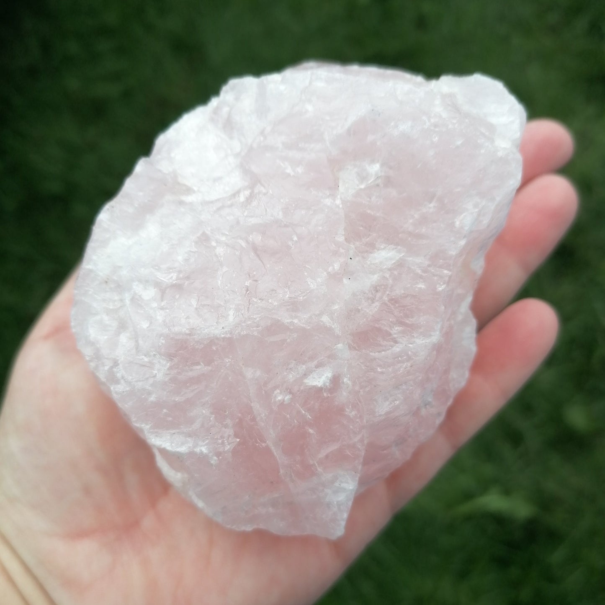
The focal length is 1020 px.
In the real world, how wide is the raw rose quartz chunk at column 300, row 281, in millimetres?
84

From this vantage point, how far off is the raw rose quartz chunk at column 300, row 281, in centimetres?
21.2

